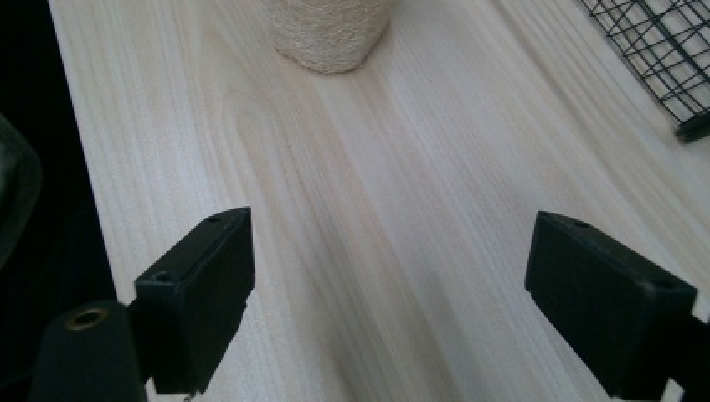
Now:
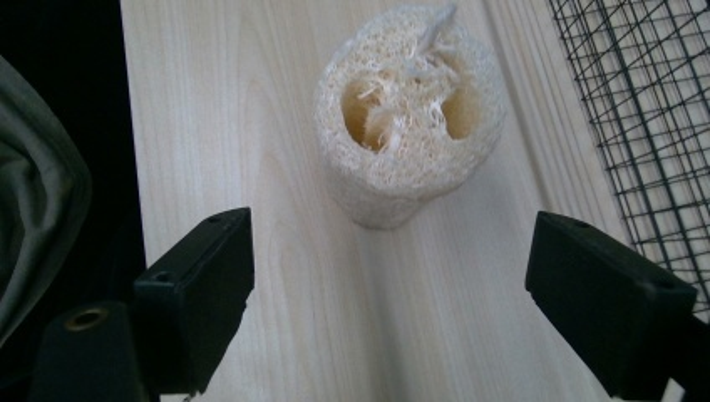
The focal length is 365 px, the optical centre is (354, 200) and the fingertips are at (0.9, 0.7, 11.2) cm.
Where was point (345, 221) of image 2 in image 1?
[301, 74]
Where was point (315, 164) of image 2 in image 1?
[259, 30]
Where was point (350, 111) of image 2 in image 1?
out of view
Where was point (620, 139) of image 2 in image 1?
out of view
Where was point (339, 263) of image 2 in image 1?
[302, 116]
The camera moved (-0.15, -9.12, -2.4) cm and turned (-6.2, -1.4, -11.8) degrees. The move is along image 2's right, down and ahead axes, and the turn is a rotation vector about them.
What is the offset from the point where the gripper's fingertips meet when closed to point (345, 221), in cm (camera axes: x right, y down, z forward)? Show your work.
Match in image 1: (301, 74)
Lens distortion: small
With the camera's turn undone = (301, 74) rotated by (6.2, 1.4, 11.8) degrees = (340, 21)
Parallax in y = 21 - 221 = -200 px
Pixels from centre = 21 - 200 = -179 px
Depth = (focal length * move down - pixels from centre * move ahead) / parallax = (365 * (-9.12) - (-179) * (-2.4)) / (-200) = (-3328.8 - 429.6) / (-200) = -3758.4 / (-200) = 18.8 cm
Right of the camera = (x - centre x) * depth / focal length = (345 - 354) * 18.8 / 365 = -0.5 cm
Down from the camera = (y - centre y) * depth / focal length = (221 - 200) * 18.8 / 365 = 1.1 cm
From the fingertips = (right, down, depth) - fingertips = (-0.5, 1.1, 18.8) - (0.9, 0.7, 11.2) = (-1.4, 0.4, 7.6) cm
If I closed now, would that point be between the fingertips? no
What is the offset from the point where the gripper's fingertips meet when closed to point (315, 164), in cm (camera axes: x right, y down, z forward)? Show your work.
Match in image 1: (259, 30)
Lens distortion: small
With the camera's turn undone = (259, 30) rotated by (6.2, 1.4, 11.8) degrees = (306, -36)
Parallax in y = -36 - 164 = -200 px
Pixels from centre = -36 - 200 = -236 px
Depth = (focal length * move down - pixels from centre * move ahead) / parallax = (365 * (-9.12) - (-236) * (-2.4)) / (-200) = (-3328.8 - 566.4) / (-200) = -3895.2 / (-200) = 19.5 cm
Right of the camera = (x - centre x) * depth / focal length = (315 - 354) * 19.5 / 365 = -2.1 cm
Down from the camera = (y - centre y) * depth / focal length = (164 - 200) * 19.5 / 365 = -1.9 cm
From the fingertips = (right, down, depth) - fingertips = (-2.1, -1.9, 19.5) - (0.9, 0.7, 11.2) = (-3.0, -2.6, 8.3) cm
If I closed now, would that point be between the fingertips? no
